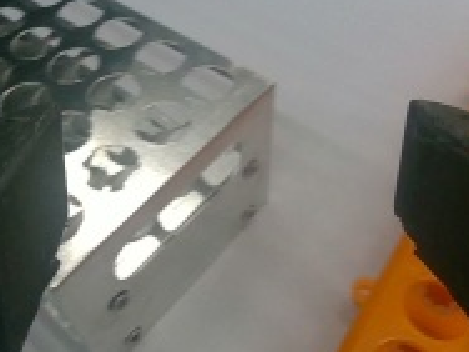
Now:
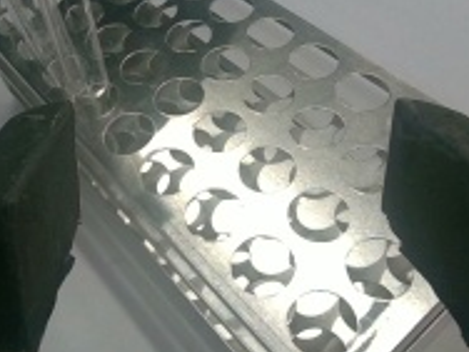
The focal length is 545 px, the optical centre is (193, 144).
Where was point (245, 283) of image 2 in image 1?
out of view
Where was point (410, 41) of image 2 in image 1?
[214, 14]
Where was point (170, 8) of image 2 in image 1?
out of view
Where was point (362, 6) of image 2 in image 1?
out of view
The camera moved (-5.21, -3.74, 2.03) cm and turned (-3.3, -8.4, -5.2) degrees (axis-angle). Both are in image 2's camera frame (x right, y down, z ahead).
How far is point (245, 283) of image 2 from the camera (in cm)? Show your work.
In image 1: out of view, so can't triangulate
Estimated depth: about 15.5 cm
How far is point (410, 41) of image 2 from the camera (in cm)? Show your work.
In image 1: (214, 14)
Lens distortion: small
Without the rotation = (214, 14) rotated by (3.3, 8.4, 5.2) degrees = (310, -16)
Disparity in x = 310 - 410 = -100 px
Pixels from centre = 310 - 193 = 117 px
Depth = (focal length * move right - pixels from centre * move ahead) / disparity = (545 * (-5.21) - 117 * 2.03) / (-100) = (-2839.45 - 237.51) / (-100) = -3076.96 / (-100) = 30.8 cm
